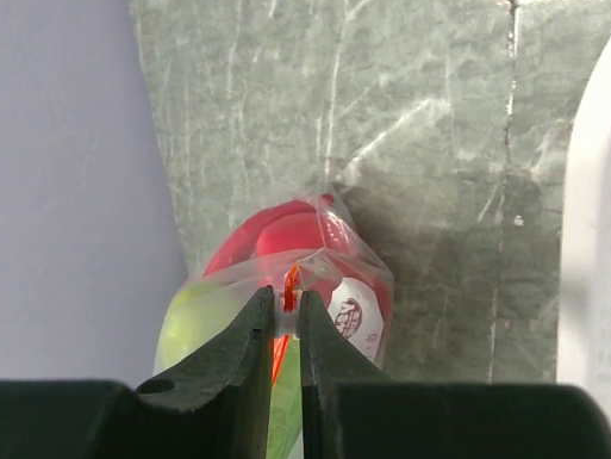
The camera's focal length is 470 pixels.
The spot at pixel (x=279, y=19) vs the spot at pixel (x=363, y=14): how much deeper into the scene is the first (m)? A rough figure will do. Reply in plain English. Compared with the spot at pixel (x=363, y=14), the spot at pixel (x=279, y=19) is farther from the lens by 0.06 meters.
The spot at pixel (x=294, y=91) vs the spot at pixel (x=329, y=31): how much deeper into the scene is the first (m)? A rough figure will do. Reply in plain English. Compared with the spot at pixel (x=329, y=31), the spot at pixel (x=294, y=91) is farther from the lens by 0.05 meters.
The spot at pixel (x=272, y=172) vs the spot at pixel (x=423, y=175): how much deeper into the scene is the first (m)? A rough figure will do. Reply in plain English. Compared with the spot at pixel (x=423, y=175), the spot at pixel (x=272, y=172) is farther from the lens by 0.14 meters.
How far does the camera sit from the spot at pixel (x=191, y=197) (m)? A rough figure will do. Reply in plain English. From the look of it, the spot at pixel (x=191, y=197) is 0.59 meters from the camera.
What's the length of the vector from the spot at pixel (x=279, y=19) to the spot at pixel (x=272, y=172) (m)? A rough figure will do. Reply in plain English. Going straight from the spot at pixel (x=279, y=19) to the spot at pixel (x=272, y=172) covers 0.12 meters.
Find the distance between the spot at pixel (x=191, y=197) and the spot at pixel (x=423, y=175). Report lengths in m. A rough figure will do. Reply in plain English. Measured in 3D, the distance from the spot at pixel (x=191, y=197) to the spot at pixel (x=423, y=175) is 0.39 meters.
